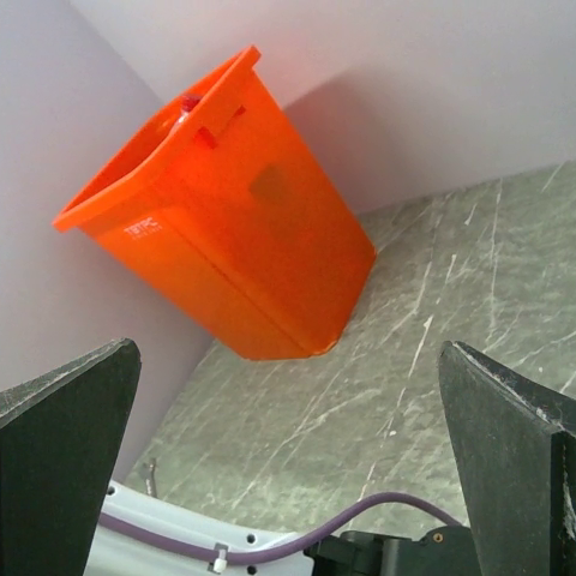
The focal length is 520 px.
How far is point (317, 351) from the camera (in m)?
0.788
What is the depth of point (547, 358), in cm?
54.6
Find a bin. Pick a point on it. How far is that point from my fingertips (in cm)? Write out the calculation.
Where the fingertips would meet: pixel (288, 351), depth: about 14.9 cm
Bin: pixel (222, 216), depth: about 66.0 cm
Ahead = object depth - fingertip depth = 66.0 - 14.9 = 51.1 cm
Right of the fingertips: about -10.3 cm
Down from the fingertips: about -10.6 cm
Total distance = sqrt(ahead^2 + right^2 + down^2) = sqrt(51.1^2 + (-10.3)^2 + (-10.6)^2) = 53.2 cm
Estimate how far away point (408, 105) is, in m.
0.804
